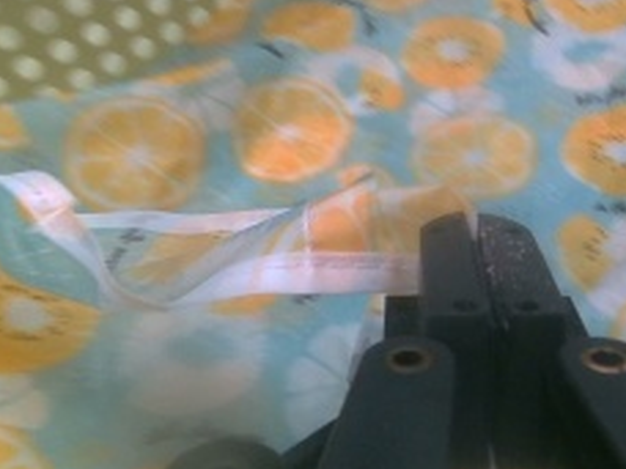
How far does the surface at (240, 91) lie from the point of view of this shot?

Along the camera's viewing axis, the surface at (240, 91) is 260 mm out.

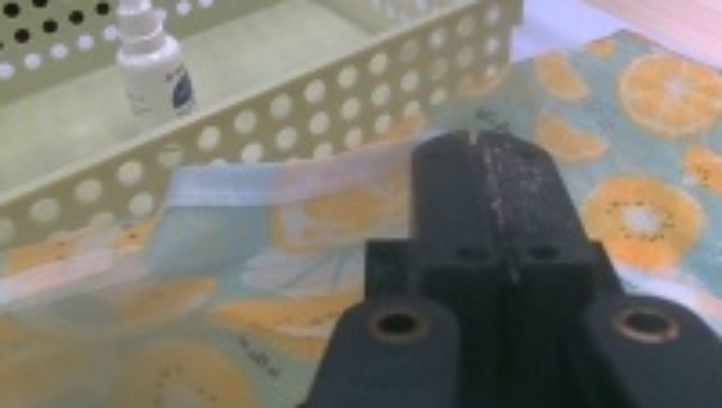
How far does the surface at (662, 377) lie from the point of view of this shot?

Along the camera's viewing axis, the surface at (662, 377) is 63 mm out.

